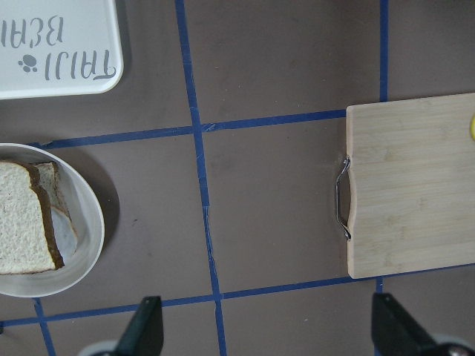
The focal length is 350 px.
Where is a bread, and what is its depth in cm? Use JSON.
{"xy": [28, 251], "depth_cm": 40.1}
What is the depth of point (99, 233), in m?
0.432
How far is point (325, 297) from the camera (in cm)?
50.0
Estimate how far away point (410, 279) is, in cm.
50.2
